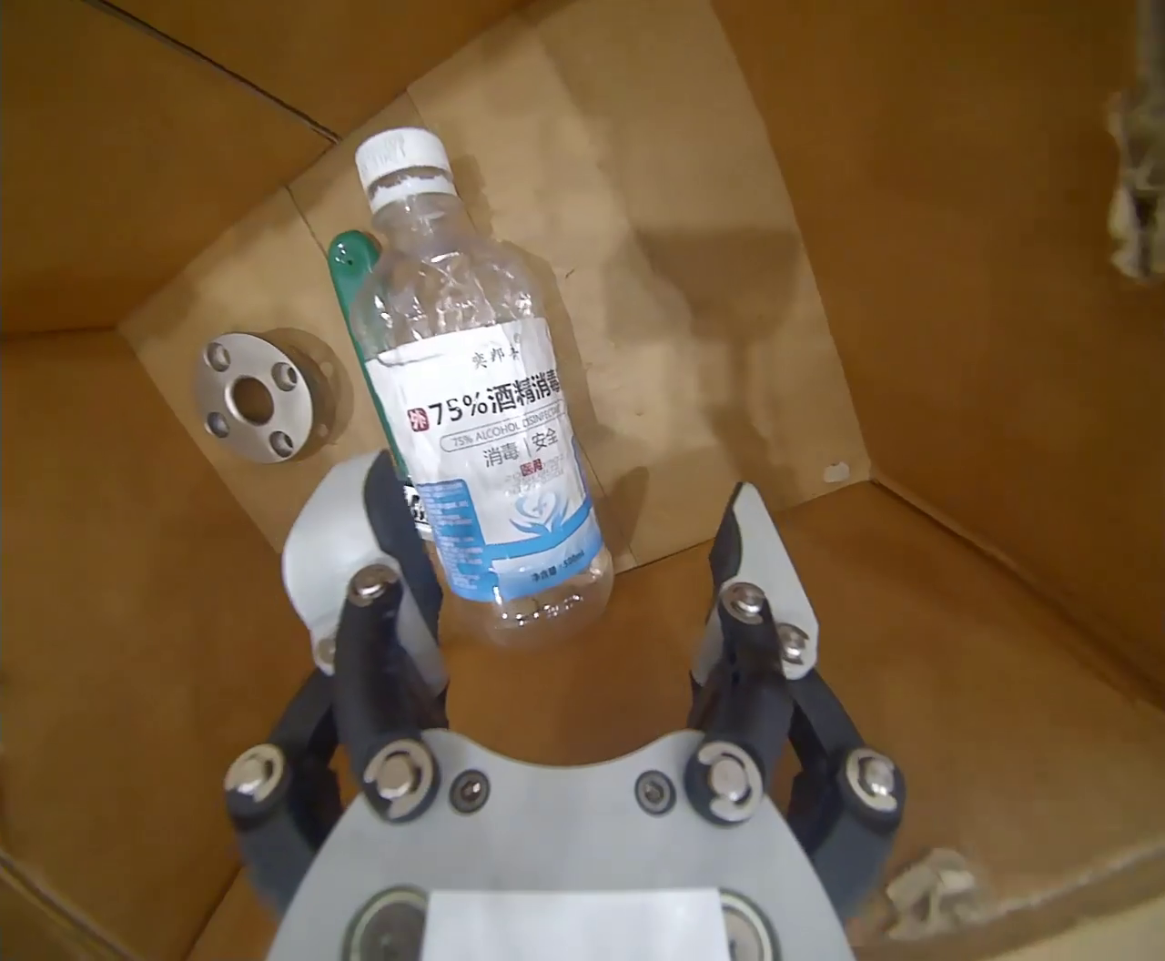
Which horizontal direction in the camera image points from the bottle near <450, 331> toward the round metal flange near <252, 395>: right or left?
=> left
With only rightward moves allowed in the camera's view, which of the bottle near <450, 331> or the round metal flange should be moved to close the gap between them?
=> the round metal flange
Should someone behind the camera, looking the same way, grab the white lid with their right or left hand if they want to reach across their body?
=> right
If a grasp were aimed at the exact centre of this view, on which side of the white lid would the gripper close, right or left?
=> right
